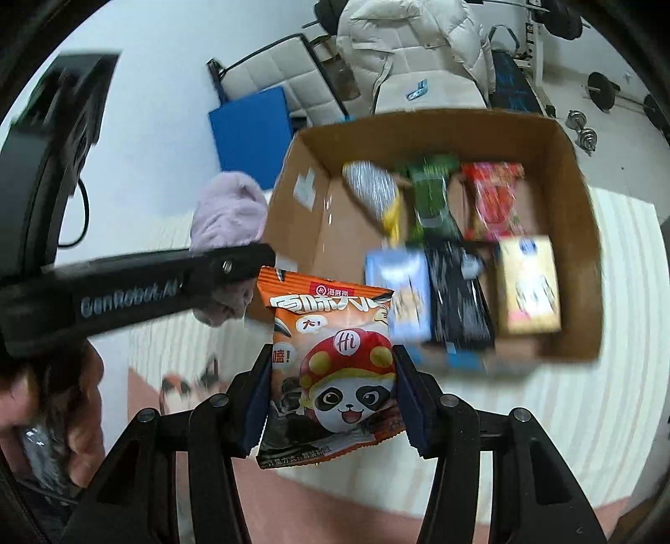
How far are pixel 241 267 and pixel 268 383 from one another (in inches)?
2.58

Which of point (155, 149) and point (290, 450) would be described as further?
point (155, 149)

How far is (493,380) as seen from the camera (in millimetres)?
222

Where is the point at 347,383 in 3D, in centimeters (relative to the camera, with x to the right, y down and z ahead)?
(0.6, 4.1, 10.0)

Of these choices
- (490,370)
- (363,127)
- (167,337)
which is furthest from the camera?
(167,337)

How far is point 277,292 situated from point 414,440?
0.080 m

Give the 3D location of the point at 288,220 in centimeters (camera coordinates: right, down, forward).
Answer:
(-5.2, -7.3, 28.8)

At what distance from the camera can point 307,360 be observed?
101 millimetres

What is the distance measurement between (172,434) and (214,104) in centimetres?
104.5

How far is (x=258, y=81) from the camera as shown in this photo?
26.60 inches

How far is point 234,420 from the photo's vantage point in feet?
0.223

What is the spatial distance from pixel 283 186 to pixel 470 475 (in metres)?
0.297

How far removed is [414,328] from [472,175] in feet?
0.673

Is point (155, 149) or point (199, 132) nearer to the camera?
point (155, 149)

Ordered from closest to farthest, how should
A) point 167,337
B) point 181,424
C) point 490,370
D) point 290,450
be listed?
point 181,424
point 290,450
point 490,370
point 167,337

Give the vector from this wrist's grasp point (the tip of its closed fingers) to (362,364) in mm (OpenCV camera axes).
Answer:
(11, -4, -28)

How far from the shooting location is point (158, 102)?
512mm

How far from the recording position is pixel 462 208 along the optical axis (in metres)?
0.277

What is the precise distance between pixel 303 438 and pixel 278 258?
212 millimetres

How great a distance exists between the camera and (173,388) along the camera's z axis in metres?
0.418

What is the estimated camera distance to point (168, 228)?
58.2 centimetres

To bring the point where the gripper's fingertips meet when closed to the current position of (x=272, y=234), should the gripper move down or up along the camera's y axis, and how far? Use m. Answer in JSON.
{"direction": "up", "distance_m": 0.089}

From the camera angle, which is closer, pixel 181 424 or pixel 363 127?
pixel 181 424

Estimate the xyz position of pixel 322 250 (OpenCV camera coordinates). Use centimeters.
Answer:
(-1.4, -4.4, 34.2)

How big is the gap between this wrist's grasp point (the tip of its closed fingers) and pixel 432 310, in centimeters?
14.7

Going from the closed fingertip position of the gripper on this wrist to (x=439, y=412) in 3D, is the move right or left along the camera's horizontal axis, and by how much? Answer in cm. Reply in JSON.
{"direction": "right", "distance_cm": 3.3}

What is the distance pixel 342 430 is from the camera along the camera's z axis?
0.321 ft
